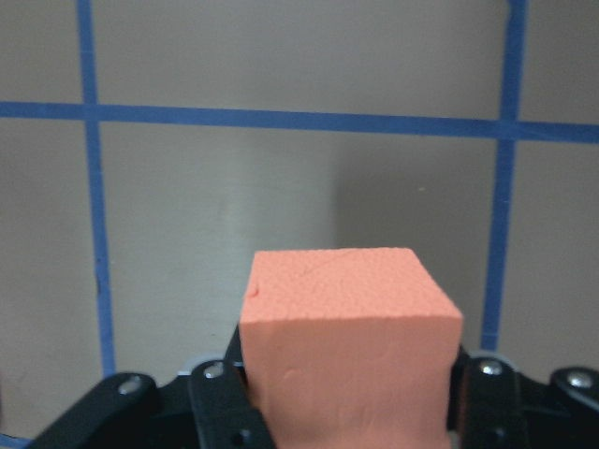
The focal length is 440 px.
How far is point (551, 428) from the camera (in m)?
0.091
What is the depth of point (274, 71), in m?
0.244
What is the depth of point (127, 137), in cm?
26.3
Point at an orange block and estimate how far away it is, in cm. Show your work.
Location: (350, 331)
Edge pixels: (241, 348), (457, 348)
Apparent span = 457 − 241 = 216 px
Physical span ≈ 5.7 cm
Depth = focal length × physical span / apparent span = 440 × 5.7 / 216 = 11.6 cm
